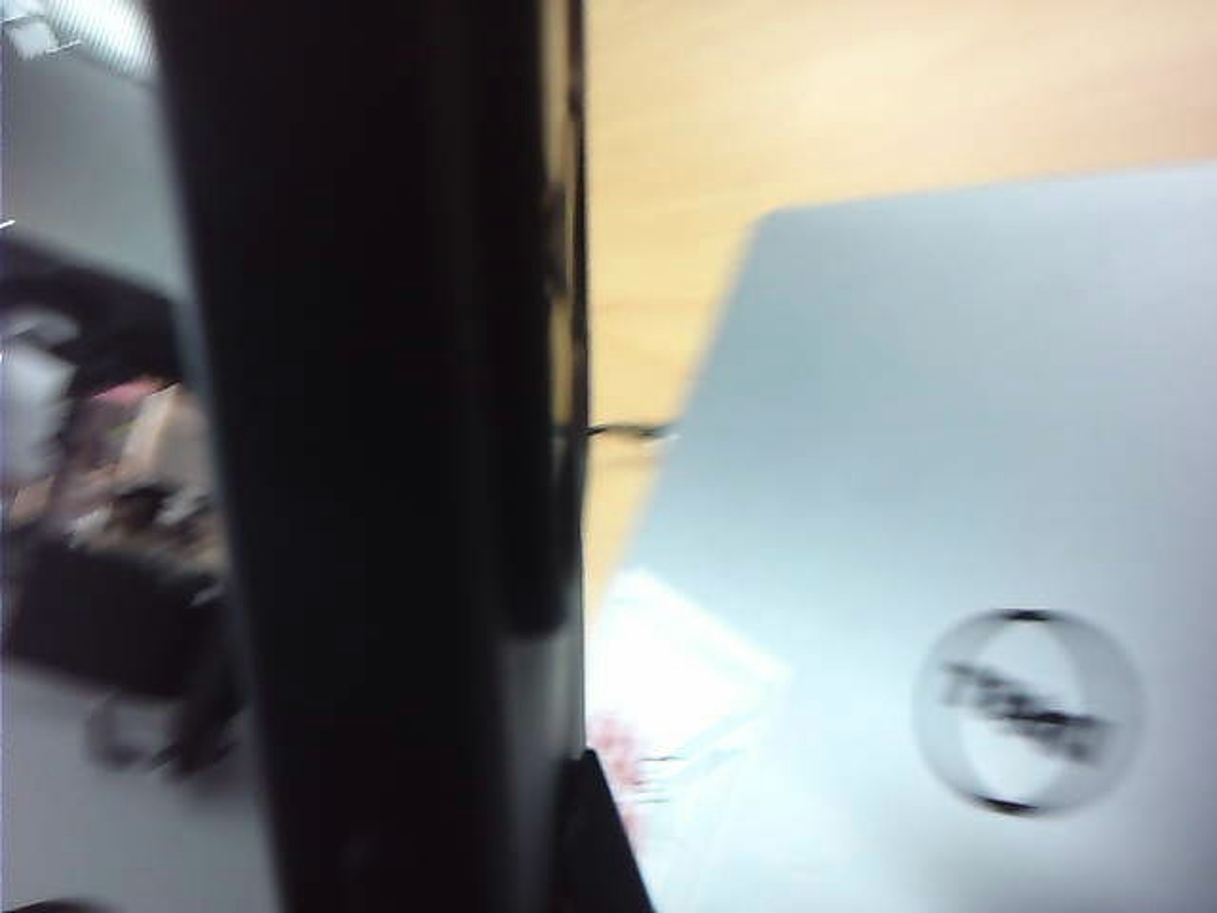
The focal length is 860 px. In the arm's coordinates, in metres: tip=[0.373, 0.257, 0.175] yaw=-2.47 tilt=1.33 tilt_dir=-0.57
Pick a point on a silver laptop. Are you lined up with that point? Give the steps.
Silver laptop: pixel (902, 660)
Spot straight below the gripper: (1092, 905)
Gap right in the picture ~ -0.028 m
Gap up in the picture ~ 0.053 m
Picture right, in the arm's axes = (cos(yaw), sin(yaw)) = (cos(-2.47), sin(-2.47)) = (-0.783, -0.622)
Picture up, in the arm's axes = (-sin(yaw), cos(yaw)) = (0.622, -0.783)
Move = gap right * picture right + gap up * picture up = -0.028 * (-0.783, -0.622) + 0.053 * (0.622, -0.783) = (0.055, -0.024) m
New position = tip + move = (0.373, 0.257) + (0.055, -0.024) = (0.428, 0.233) m
Length of the move = sqrt(0.055**2 + (-0.024)**2) = 0.060 m
Lined up (within 0.02 m)? 0.060 >= 0.02, so no
